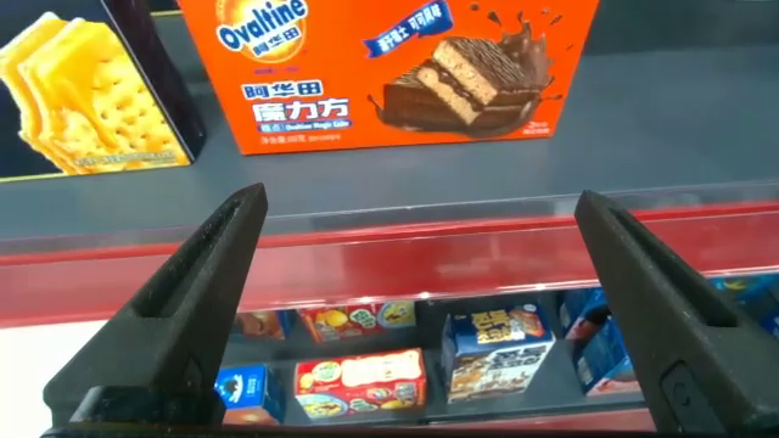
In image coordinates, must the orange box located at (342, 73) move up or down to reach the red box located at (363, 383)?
down
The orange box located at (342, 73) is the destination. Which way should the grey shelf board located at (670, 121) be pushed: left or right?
left
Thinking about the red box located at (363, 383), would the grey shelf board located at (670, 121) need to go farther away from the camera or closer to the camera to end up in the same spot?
farther
